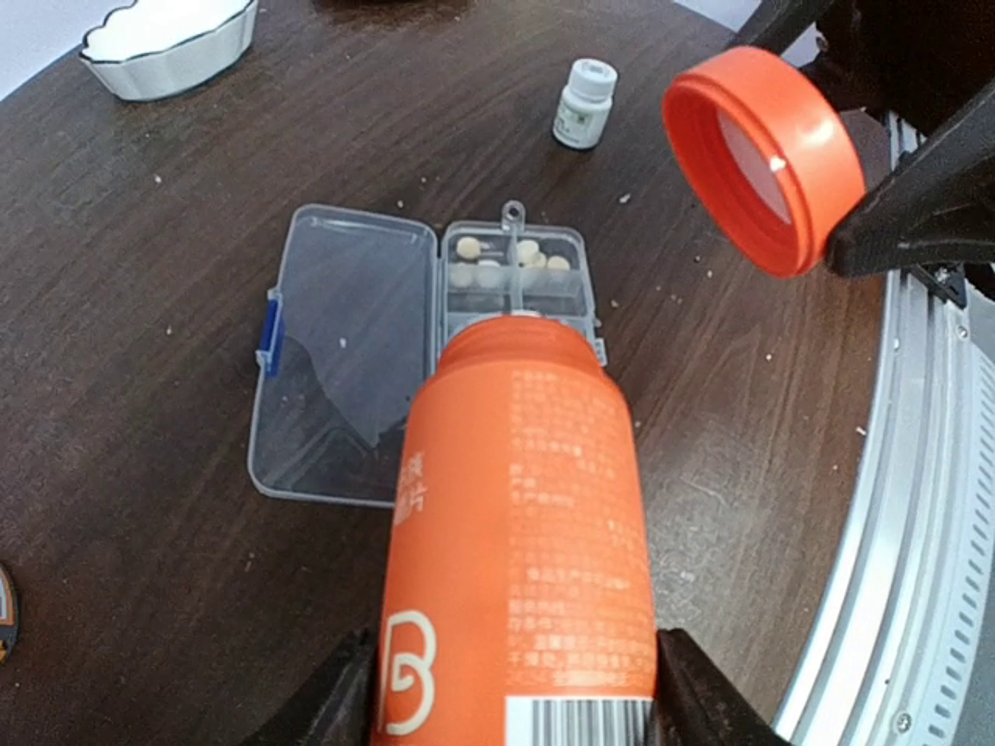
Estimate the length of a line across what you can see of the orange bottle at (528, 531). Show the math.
Real size ~ 4.6 cm
Opposite edges: (394, 531), (644, 531)
Apparent size = 644 - 394 = 250 px
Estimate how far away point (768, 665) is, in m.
0.18
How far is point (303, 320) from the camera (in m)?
0.22
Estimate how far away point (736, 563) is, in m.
0.20
